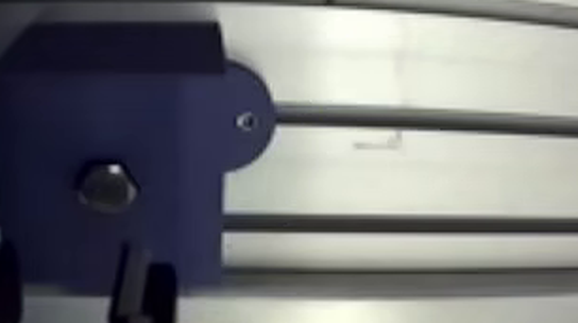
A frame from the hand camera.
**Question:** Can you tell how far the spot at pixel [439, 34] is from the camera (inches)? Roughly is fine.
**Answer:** around 11 in

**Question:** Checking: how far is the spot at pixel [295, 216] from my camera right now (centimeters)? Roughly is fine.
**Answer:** around 32 cm

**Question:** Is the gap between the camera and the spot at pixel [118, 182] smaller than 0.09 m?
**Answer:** no

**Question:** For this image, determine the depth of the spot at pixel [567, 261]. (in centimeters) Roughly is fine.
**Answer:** around 34 cm

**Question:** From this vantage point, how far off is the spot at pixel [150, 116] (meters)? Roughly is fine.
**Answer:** around 0.22 m

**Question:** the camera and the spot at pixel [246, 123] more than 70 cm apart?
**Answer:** no

